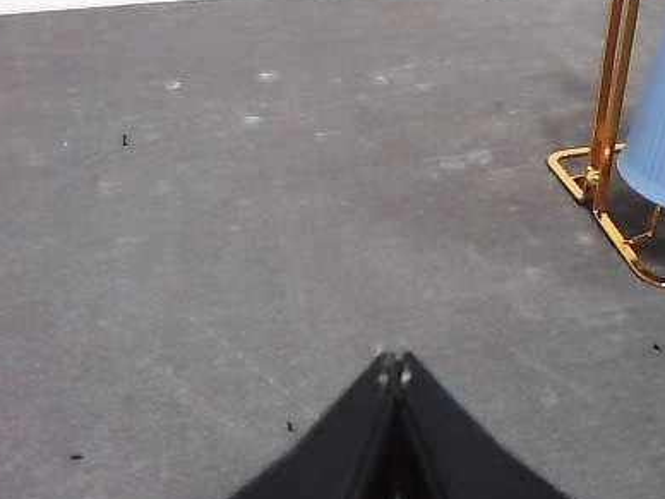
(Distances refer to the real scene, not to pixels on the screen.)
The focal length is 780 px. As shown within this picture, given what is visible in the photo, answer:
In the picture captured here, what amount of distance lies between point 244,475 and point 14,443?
8.6 cm

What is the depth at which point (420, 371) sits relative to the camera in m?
0.121

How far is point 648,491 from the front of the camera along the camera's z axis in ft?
0.831

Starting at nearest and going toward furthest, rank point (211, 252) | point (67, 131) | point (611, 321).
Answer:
point (611, 321) → point (211, 252) → point (67, 131)

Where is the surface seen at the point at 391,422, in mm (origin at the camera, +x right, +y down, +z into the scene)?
(8, 24, 110)

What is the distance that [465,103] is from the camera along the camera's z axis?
50.6 centimetres

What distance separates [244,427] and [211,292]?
0.274ft

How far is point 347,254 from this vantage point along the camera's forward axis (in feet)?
1.224

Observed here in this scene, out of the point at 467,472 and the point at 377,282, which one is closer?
the point at 467,472

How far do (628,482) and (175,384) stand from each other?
16.9 centimetres

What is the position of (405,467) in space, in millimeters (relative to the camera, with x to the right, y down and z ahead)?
(10, 30, 108)

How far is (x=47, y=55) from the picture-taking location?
61.2 cm

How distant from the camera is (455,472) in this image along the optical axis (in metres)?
0.089

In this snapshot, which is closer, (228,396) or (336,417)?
(336,417)

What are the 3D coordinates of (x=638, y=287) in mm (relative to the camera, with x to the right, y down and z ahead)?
(136, 17, 339)

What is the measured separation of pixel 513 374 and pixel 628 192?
0.152 metres

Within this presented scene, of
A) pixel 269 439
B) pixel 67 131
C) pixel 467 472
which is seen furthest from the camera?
pixel 67 131

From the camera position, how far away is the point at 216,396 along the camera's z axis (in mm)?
303

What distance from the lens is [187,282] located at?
36.2 cm

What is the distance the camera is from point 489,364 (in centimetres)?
30.6

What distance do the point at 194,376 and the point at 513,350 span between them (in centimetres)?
12.7

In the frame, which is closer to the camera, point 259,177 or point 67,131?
point 259,177

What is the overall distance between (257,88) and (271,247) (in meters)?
0.197
